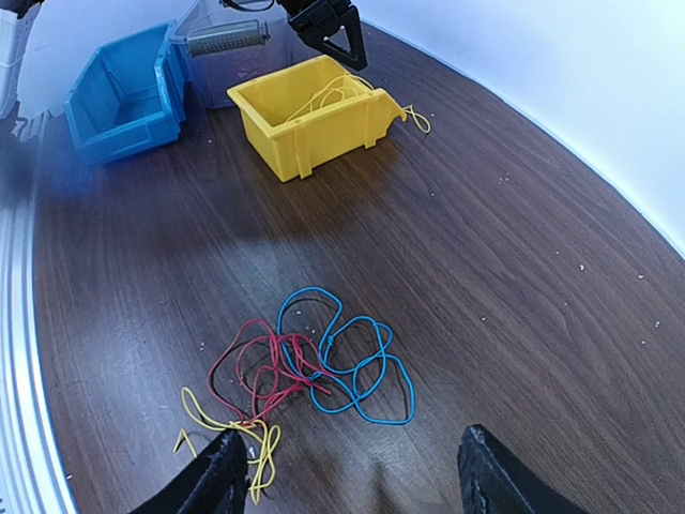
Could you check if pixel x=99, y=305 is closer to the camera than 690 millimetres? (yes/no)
Yes.

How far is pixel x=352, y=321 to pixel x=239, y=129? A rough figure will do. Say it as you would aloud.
Three hundred fourteen millimetres.

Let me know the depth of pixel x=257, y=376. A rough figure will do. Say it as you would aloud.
Two hundred sixty-nine millimetres.

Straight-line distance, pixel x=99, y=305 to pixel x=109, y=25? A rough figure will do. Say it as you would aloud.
Six hundred twelve millimetres.

